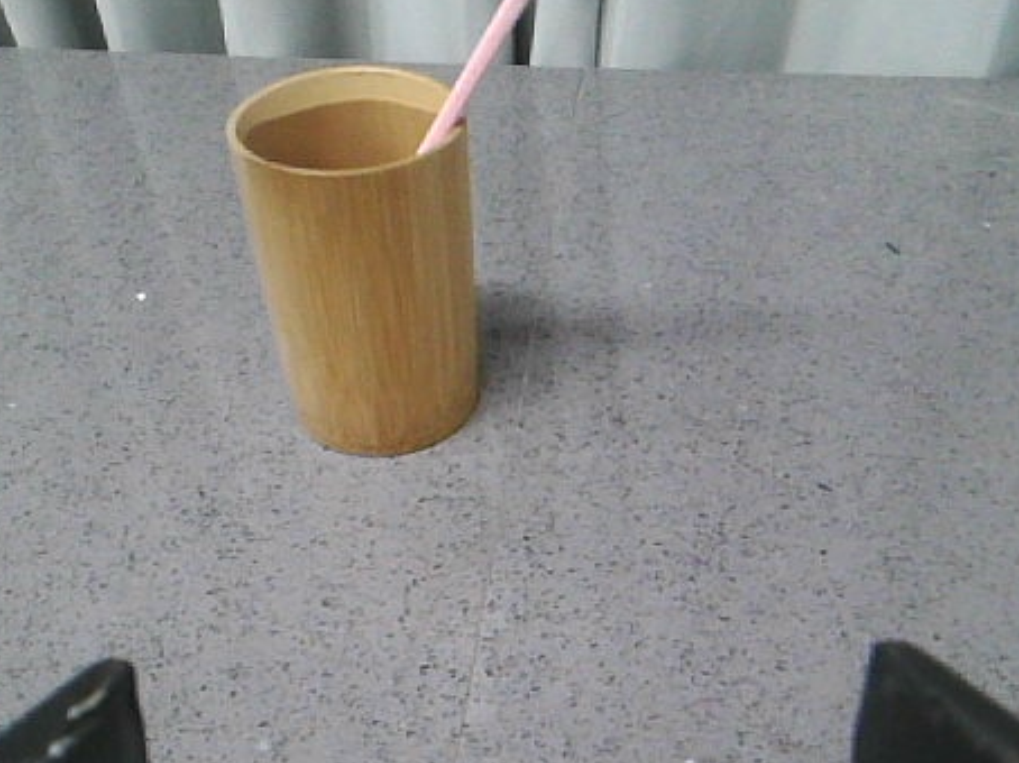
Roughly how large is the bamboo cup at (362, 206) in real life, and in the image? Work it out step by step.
Physical span ≈ 14.7 cm
Endpoints: (332, 69), (417, 450)
Apparent span = √((417 − 332)² + (450 − 69)²) = 390 px
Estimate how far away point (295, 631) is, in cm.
37.9
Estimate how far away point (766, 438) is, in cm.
44.4
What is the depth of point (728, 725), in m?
0.35
